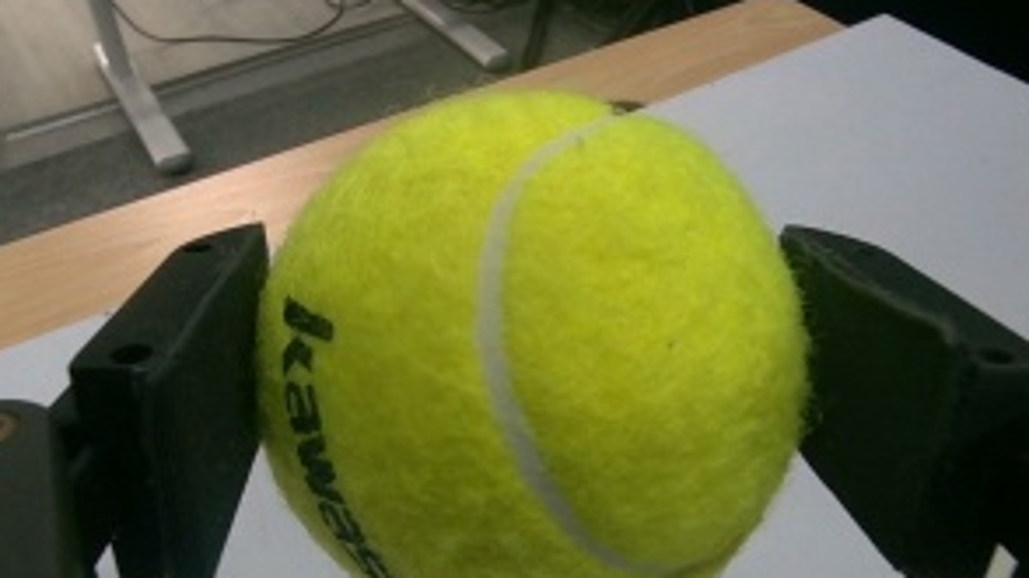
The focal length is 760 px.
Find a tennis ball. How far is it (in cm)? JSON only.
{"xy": [530, 341], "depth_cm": 7.6}
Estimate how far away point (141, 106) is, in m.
1.541
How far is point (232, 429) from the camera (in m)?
0.093
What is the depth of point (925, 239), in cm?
40.8
